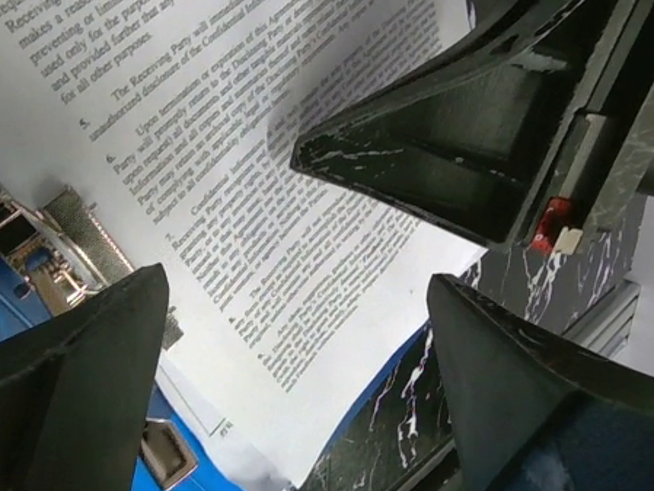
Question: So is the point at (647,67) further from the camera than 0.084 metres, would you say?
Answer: yes

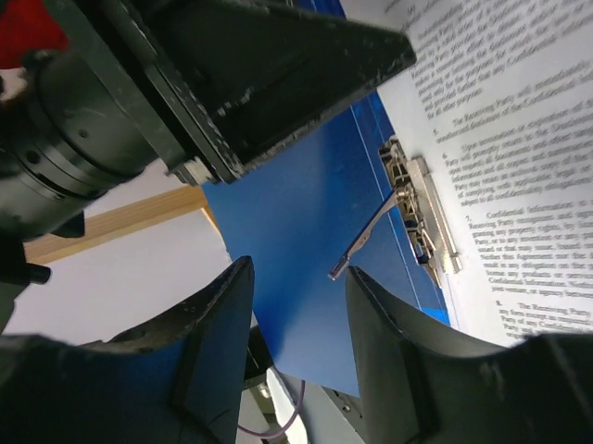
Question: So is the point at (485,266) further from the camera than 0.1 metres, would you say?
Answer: yes

